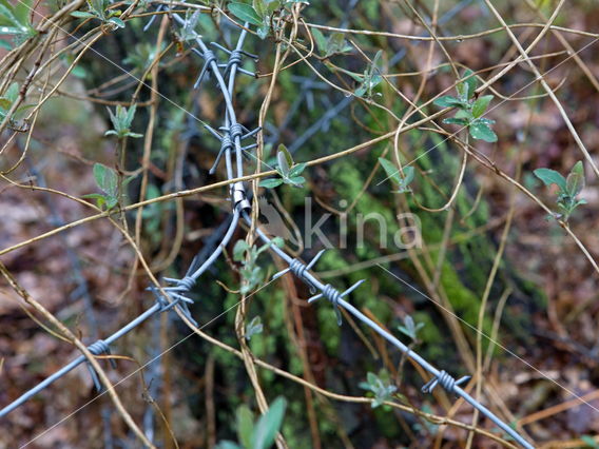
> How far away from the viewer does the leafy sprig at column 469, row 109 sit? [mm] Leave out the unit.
602
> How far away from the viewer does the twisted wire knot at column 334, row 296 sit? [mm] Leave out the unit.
567
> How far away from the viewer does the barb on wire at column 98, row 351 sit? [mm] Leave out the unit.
550
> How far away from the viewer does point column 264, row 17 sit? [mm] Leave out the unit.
584
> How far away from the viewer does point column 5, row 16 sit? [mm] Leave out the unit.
582
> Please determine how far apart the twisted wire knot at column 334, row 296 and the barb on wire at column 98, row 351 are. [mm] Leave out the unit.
148
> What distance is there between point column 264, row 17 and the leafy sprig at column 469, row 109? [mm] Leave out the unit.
148
